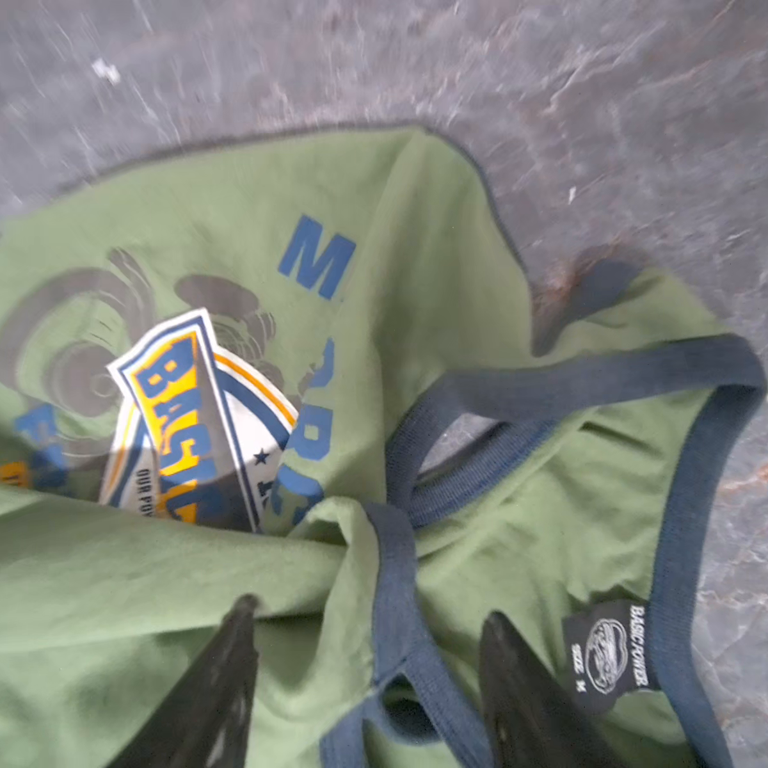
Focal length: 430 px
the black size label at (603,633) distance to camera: 7.4 inches
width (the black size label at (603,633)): 1.3 inches
